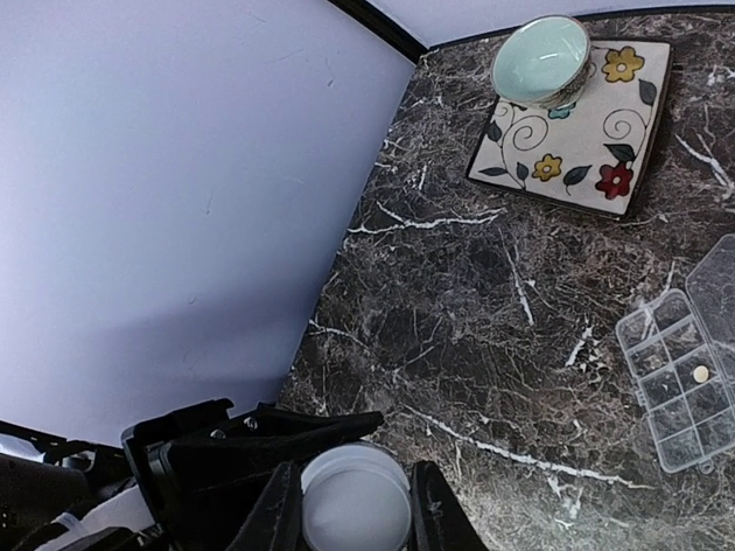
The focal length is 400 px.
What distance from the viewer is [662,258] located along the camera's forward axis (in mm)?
271

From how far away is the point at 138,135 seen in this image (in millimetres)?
481

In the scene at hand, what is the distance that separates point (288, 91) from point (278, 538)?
636mm

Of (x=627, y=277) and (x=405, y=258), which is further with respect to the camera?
(x=405, y=258)

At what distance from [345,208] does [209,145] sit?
25.9 centimetres

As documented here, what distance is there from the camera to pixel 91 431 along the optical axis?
0.52 metres

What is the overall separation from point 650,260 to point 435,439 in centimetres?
27.2

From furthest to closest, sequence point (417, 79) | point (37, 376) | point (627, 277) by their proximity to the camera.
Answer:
point (417, 79) > point (37, 376) > point (627, 277)

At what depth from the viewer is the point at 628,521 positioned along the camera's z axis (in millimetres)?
223

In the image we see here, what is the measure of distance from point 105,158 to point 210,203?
176mm

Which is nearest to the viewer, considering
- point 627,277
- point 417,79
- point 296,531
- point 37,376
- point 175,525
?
point 296,531

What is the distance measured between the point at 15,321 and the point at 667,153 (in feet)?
2.72

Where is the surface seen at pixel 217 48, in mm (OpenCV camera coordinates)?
(-224, -343, 508)

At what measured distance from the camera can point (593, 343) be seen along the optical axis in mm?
300

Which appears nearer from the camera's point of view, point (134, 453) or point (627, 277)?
point (134, 453)

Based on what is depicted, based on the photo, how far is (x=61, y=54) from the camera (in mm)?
383

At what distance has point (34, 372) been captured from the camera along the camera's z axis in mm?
457

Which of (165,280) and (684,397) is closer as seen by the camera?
(684,397)

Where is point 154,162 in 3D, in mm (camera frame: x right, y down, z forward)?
(-306, -163, 505)

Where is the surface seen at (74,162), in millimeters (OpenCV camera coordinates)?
(-408, -158, 438)

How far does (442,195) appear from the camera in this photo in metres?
0.50

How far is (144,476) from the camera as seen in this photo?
13.2 cm

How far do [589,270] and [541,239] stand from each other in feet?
0.21
